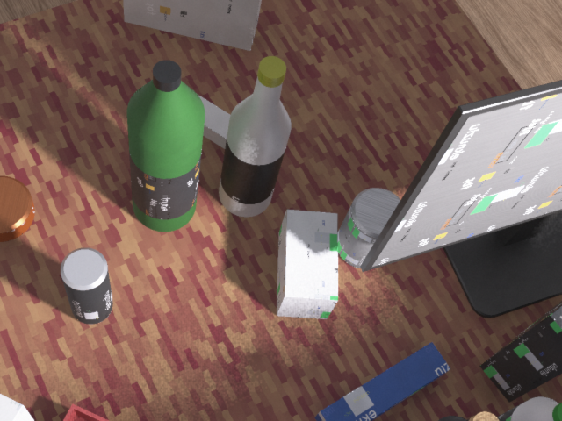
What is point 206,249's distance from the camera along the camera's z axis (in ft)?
3.550

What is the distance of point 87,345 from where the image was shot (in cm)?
100.2

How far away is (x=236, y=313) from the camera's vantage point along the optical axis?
3.438 ft

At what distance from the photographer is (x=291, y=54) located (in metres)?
1.248

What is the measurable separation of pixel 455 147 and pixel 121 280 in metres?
0.523

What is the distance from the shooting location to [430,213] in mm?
847

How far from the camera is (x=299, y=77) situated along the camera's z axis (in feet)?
4.038

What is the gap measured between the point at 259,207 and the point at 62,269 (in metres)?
0.301

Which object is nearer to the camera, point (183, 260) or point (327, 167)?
point (183, 260)

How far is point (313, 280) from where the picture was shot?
39.39 inches

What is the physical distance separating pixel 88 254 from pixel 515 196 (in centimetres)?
49.7

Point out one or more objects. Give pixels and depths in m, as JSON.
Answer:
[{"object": "can", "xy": [364, 224], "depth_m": 1.009}, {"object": "bottle", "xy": [165, 149], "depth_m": 0.885}]

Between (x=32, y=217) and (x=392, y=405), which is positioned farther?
(x=32, y=217)

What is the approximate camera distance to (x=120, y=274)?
1.049 m

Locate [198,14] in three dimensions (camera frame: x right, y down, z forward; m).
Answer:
(-0.123, -0.294, 1.184)

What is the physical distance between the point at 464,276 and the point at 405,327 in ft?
0.379

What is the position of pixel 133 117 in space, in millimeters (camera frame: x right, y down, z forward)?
(-164, -104, 877)

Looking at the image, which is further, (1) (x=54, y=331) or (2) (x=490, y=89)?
(2) (x=490, y=89)
